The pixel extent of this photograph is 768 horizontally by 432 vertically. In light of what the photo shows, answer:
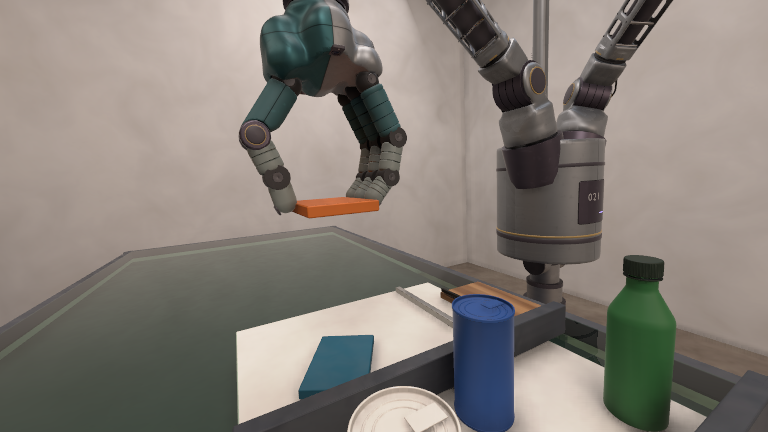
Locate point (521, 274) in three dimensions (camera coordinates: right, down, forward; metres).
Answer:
(1.428, 0.608, 2.974)

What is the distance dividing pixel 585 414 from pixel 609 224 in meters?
2.438

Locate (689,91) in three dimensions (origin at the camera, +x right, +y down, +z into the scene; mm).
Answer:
(1888, -769, 1769)

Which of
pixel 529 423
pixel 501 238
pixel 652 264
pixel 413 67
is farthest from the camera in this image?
pixel 413 67

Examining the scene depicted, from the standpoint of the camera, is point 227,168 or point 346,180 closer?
point 227,168

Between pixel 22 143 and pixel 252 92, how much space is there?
1433 mm

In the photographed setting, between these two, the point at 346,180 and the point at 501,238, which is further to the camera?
the point at 346,180

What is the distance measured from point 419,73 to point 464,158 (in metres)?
1.106

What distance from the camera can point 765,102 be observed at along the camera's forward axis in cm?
152.6

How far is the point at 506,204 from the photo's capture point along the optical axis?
1.053m

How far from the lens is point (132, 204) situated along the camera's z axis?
2.077 meters

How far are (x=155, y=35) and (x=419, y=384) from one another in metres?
2.829

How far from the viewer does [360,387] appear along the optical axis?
0.315 metres

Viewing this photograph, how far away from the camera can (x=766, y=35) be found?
1.501 m

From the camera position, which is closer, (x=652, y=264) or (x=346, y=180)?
(x=652, y=264)

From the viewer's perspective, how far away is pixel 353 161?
2.836 m

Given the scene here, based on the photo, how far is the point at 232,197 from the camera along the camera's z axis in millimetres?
2371

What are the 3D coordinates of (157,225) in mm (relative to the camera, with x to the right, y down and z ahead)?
(-1705, 72, 2155)

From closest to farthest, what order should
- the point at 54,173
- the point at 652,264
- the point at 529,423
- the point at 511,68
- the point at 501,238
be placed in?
the point at 652,264, the point at 529,423, the point at 511,68, the point at 501,238, the point at 54,173

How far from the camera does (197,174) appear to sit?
2244 mm

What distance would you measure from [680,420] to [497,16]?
353.2 centimetres

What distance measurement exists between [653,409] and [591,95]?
1103 mm

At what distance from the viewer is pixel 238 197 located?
239.1 cm
